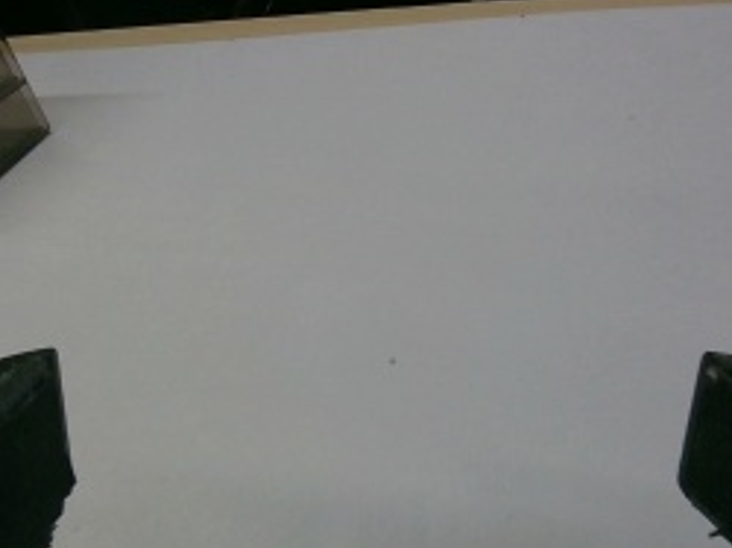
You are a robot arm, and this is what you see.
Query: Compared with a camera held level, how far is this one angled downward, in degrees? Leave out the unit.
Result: 40
